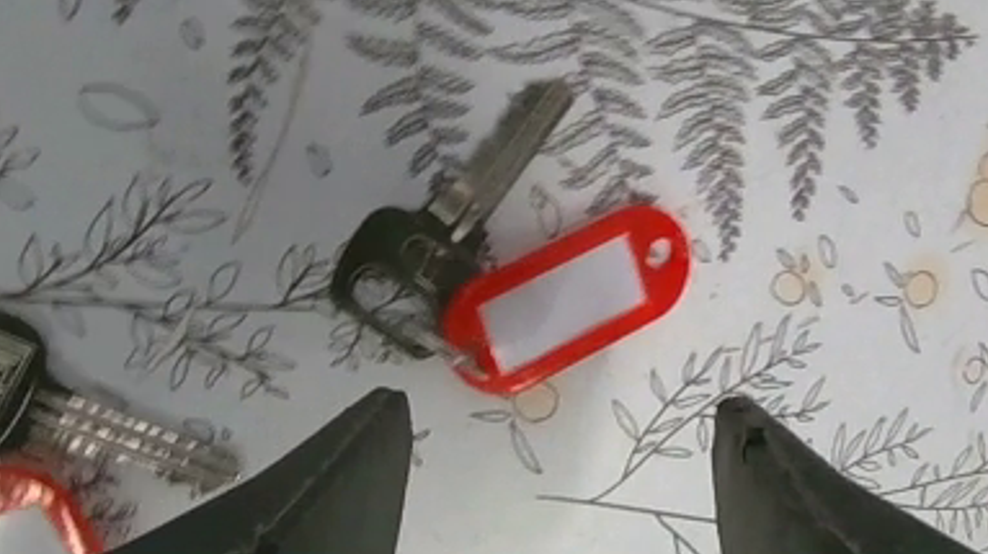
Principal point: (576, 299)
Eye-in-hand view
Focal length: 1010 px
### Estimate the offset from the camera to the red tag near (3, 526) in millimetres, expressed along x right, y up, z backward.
(-82, -33, -143)

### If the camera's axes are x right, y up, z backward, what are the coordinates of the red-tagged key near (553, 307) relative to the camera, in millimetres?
(-4, -2, -174)

